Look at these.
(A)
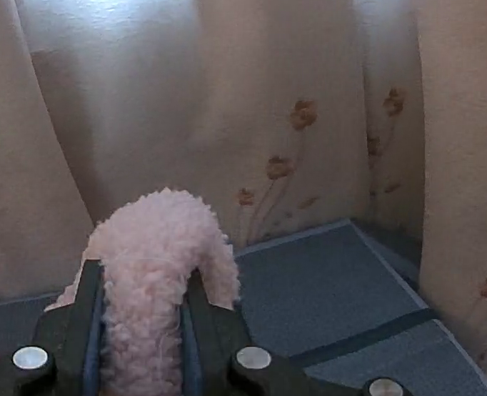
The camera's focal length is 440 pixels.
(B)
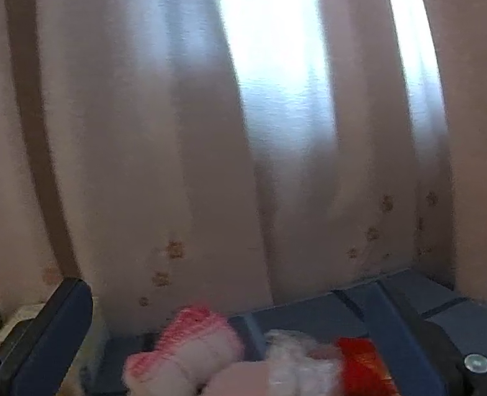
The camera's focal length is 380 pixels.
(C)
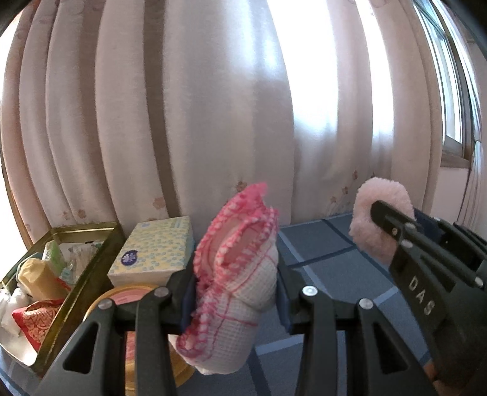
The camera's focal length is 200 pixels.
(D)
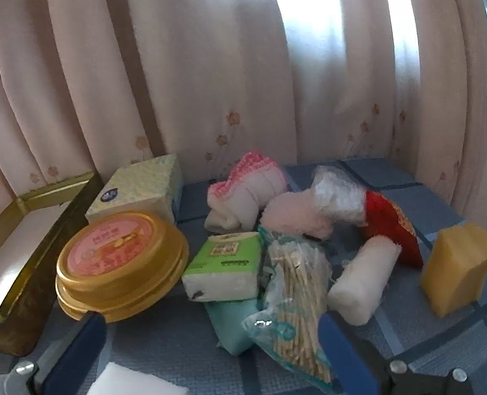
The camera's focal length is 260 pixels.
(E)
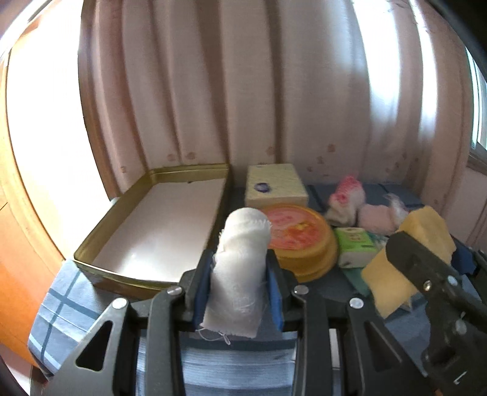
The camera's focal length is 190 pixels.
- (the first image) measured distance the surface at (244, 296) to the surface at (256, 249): 46 mm
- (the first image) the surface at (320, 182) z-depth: 294 mm
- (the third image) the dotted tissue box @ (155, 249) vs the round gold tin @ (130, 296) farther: the dotted tissue box
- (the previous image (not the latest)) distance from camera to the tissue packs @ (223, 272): 157 mm
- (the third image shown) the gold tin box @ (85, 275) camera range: 161 mm
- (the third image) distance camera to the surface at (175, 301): 71 mm
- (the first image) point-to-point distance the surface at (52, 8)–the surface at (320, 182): 199 mm
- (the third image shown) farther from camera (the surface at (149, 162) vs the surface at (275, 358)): the surface at (149, 162)
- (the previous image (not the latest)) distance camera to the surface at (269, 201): 264 mm
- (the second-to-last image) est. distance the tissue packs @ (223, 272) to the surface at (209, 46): 275 mm
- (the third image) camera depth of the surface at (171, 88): 222 mm
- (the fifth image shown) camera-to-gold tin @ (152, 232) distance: 280 mm
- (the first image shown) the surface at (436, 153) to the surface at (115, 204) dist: 191 mm
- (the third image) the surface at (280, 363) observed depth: 125 mm
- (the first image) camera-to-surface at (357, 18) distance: 242 mm
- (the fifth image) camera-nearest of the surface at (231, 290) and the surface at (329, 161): the surface at (231, 290)
